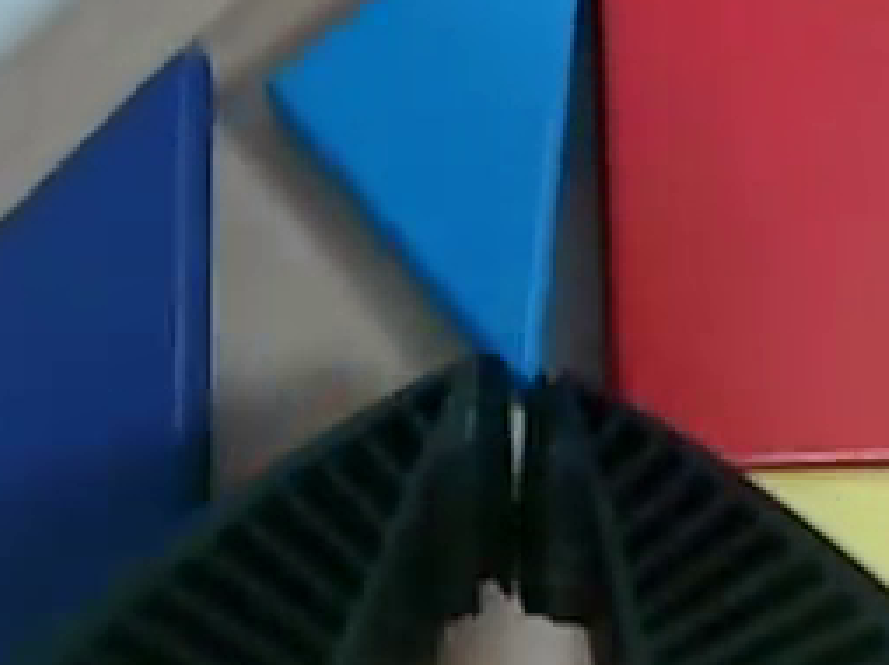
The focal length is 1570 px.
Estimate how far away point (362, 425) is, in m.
0.12
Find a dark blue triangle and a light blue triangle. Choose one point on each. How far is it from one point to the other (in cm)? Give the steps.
Dark blue triangle: pixel (8, 453), depth ~ 12.7 cm
Light blue triangle: pixel (428, 96), depth ~ 13.2 cm
Difference in the image plane ~ 4.4 cm
Depth difference = 13.2 - 12.7 = 0.5 cm
Distance = sqrt(difference in the image plane**2 + depth difference**2) = sqrt(4.4**2 + 0.5**2) = 4.4 cm
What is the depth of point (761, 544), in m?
0.10
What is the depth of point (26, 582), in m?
0.12
